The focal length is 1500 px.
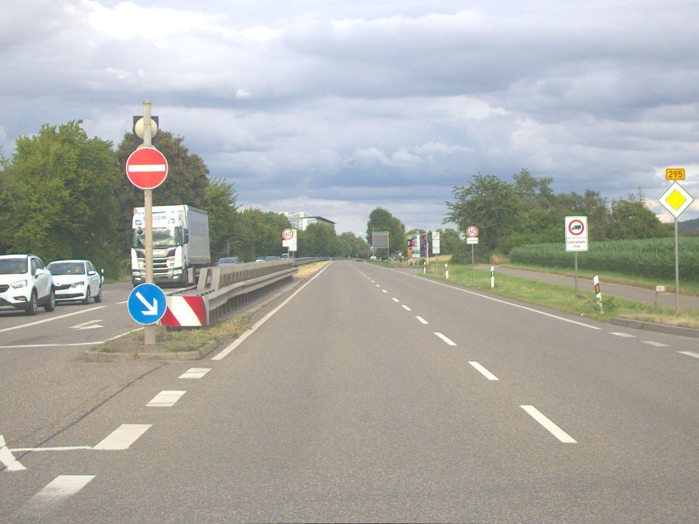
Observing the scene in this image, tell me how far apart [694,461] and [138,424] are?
4.92m

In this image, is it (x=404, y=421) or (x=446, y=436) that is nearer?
(x=446, y=436)

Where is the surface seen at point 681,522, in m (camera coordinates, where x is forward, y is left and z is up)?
(8.70, -1.93, -1.50)

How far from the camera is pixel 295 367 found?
19.7 m

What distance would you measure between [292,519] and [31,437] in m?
4.38

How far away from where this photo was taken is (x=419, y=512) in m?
8.98

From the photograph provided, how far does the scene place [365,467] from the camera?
11.0m

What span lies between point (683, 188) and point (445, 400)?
17.7m

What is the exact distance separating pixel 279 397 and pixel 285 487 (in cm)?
582

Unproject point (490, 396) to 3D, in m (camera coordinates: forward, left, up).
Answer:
(16.13, -1.52, -1.44)

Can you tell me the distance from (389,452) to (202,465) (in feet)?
5.03

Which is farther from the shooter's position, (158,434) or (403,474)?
(158,434)

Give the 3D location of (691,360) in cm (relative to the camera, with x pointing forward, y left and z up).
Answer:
(2219, -508, -144)

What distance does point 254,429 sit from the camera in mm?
13130

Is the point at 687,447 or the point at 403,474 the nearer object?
the point at 403,474

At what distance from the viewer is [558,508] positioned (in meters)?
9.15

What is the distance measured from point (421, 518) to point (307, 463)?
237 centimetres

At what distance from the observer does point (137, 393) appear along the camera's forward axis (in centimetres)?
1599

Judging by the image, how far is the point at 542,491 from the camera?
984 cm

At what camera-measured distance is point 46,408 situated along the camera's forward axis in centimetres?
1476

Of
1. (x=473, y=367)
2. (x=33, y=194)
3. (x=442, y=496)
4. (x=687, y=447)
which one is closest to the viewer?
(x=442, y=496)

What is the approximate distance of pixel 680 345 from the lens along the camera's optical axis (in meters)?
25.4

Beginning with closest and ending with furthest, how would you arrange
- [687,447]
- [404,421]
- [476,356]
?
[687,447] → [404,421] → [476,356]
